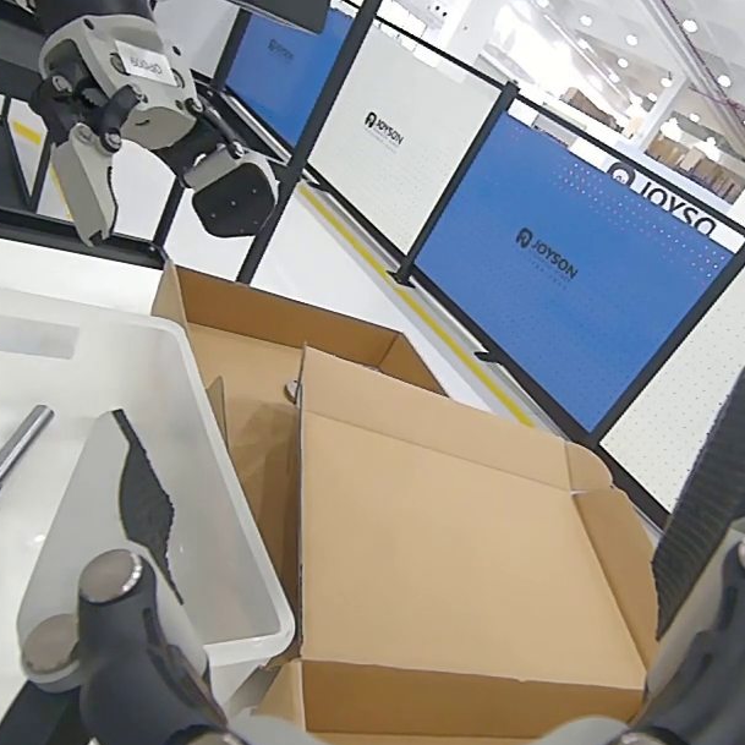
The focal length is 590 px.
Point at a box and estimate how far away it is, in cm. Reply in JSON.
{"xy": [474, 586], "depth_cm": 40.8}
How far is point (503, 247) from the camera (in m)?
2.97
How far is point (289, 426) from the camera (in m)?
0.47
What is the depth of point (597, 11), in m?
5.77
